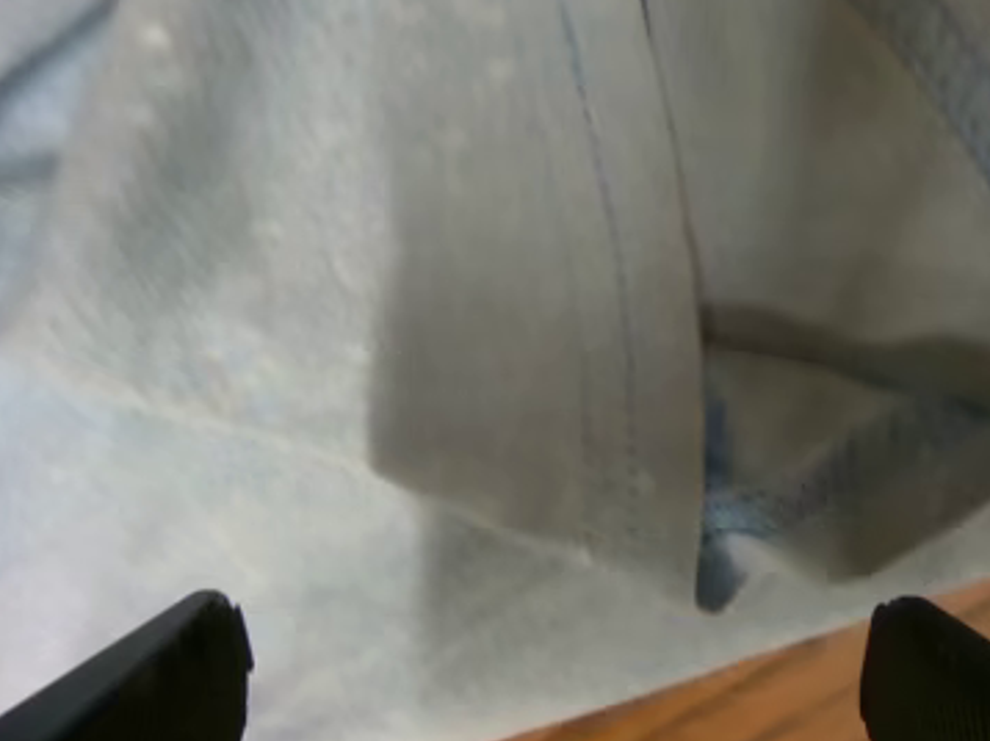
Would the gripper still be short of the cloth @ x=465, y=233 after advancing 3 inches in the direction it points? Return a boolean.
False
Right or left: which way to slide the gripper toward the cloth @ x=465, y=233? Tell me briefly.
Left, no doubt.
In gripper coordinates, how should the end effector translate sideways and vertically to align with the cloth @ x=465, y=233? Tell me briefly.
Go 0.5 inches to the left and 1.3 inches up.
